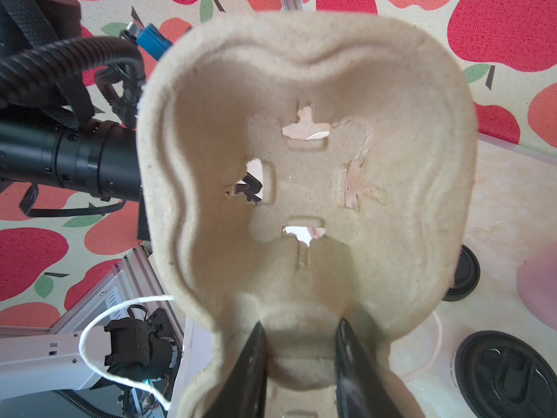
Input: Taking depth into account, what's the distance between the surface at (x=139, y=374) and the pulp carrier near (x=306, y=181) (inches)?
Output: 18.3 inches
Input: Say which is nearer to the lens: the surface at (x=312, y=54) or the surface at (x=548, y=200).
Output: The surface at (x=312, y=54)
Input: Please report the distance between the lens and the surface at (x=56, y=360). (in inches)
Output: 13.4 inches
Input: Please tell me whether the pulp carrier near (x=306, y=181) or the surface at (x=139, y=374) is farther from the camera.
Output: The surface at (x=139, y=374)
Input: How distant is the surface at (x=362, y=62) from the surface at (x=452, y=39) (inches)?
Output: 20.8 inches
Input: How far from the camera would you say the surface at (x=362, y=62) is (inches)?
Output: 2.7 inches
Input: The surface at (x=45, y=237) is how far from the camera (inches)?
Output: 22.3 inches
